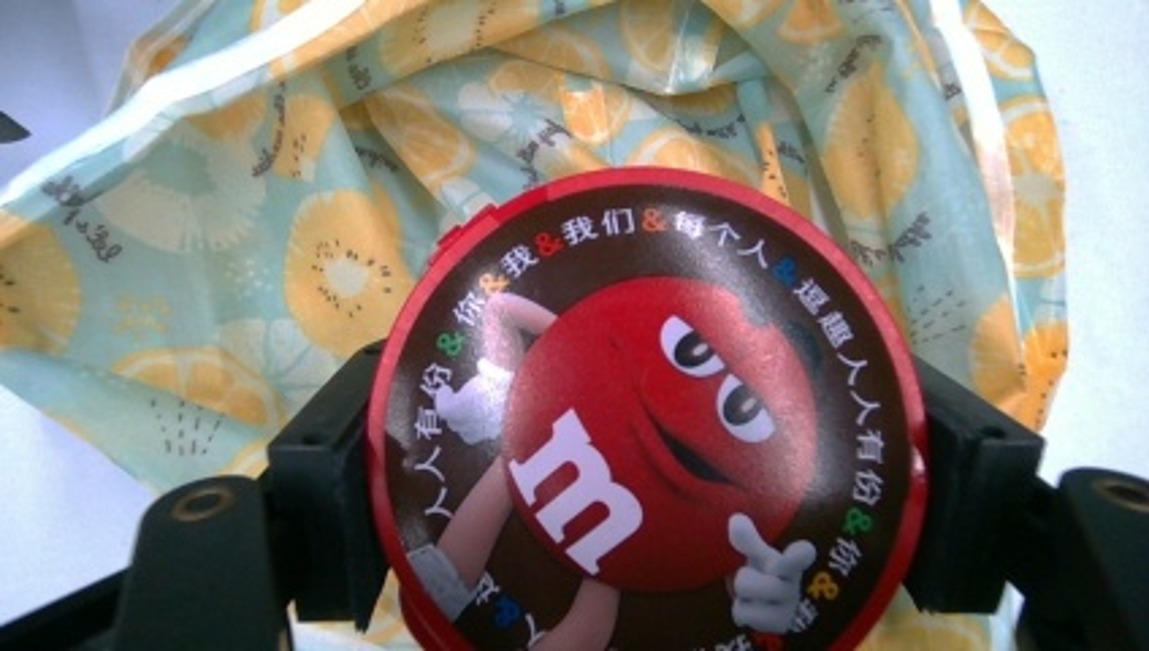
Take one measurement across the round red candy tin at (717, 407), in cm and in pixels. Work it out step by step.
True size ≈ 5.6 cm
Edges: (372, 411), (919, 406)
Apparent size = √((919 - 372)² + (411 - 406)²) = 547 px
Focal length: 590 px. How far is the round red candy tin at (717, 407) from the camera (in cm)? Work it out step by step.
Depth = focal length × true size / apparent size = 590 × 5.6 / 547 = 6.0 cm
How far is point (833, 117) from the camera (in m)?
0.17
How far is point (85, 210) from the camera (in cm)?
14.3
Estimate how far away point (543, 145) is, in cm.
17.3
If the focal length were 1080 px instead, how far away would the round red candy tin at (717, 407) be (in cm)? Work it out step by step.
Depth = focal length × true size / apparent size = 1080 × 5.6 / 547 = 11.1 cm
